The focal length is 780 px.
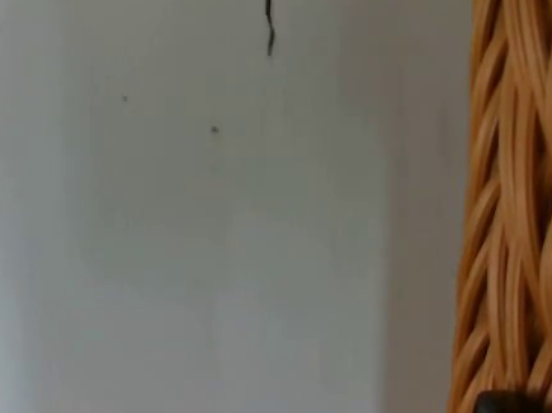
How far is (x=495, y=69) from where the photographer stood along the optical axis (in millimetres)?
136

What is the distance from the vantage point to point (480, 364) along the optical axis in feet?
0.465

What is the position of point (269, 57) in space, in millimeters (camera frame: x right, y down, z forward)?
(-2, -35, 182)

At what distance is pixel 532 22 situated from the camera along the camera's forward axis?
124 millimetres

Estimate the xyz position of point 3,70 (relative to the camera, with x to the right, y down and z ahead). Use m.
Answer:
(-0.057, -0.028, 0.162)

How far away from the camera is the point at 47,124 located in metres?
0.166

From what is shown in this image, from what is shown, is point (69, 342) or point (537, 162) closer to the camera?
point (537, 162)

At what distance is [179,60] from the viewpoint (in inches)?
6.88

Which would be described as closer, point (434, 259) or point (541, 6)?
point (541, 6)

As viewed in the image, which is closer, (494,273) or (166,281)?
(494,273)

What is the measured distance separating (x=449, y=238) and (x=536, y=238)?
8.5cm

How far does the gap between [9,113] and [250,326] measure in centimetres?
7.7

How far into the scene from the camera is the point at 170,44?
0.173 meters

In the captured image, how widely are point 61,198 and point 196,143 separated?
33mm

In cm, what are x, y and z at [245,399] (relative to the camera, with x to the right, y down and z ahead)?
(-0.8, 4.9, 19.7)

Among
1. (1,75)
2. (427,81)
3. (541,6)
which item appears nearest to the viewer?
(541,6)

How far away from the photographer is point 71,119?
0.168 metres

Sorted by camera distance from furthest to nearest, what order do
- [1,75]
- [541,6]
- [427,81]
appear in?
[427,81] → [1,75] → [541,6]

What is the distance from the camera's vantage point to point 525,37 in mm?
126

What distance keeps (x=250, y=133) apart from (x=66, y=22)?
0.157ft

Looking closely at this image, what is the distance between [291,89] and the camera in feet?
0.609

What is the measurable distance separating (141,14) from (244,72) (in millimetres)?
27

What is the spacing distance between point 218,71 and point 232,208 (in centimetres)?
3.2
